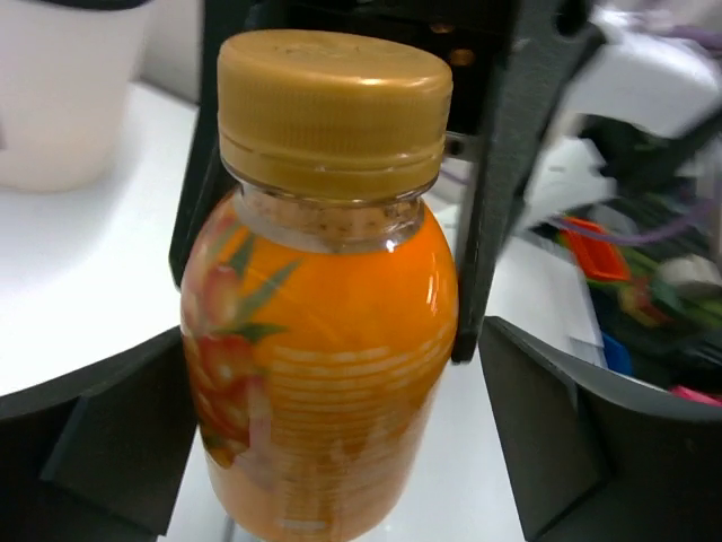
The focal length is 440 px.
[request] Which way is the orange-filled bottle from the fingertips, left or right, and how far? Report lengths in inches.
[reply] left: 0.1 inches
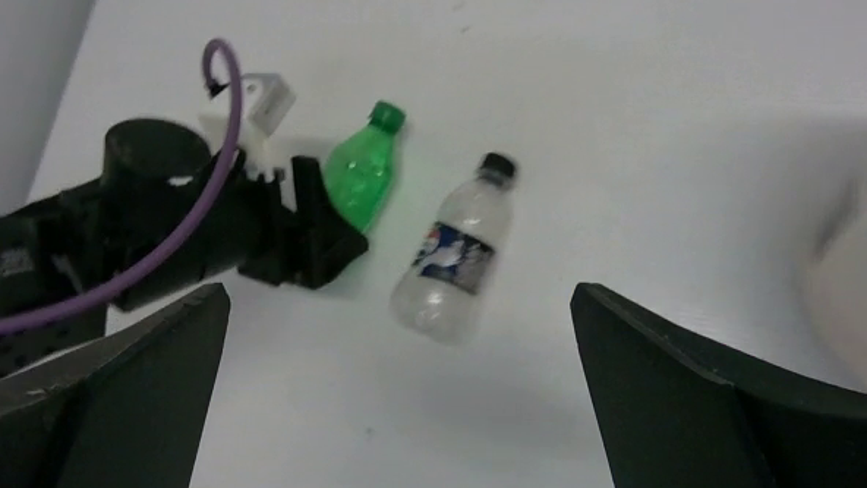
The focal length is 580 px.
[request] Which way is the black cap from the fingertips, left or right, and how far? Report lengths in inches.
[reply] right: 3.1 inches
